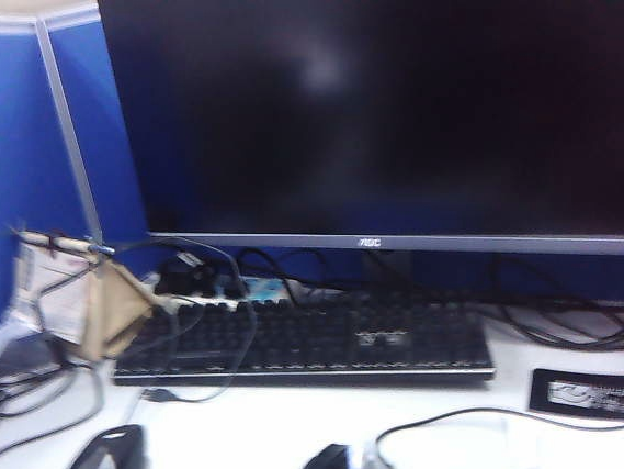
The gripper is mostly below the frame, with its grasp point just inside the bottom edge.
Is the upside-down mouse at (x=125, y=450) inside 0.3 m of the manipulator's finger tips? Answer: No
